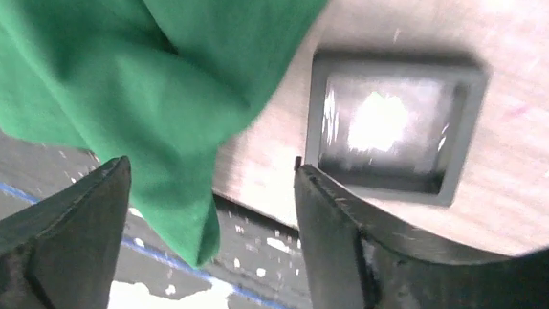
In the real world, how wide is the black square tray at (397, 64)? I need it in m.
Just about 0.068 m.
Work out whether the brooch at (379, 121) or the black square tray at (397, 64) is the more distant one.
The farther one is the brooch.
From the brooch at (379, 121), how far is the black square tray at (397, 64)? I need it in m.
Close to 0.039 m.
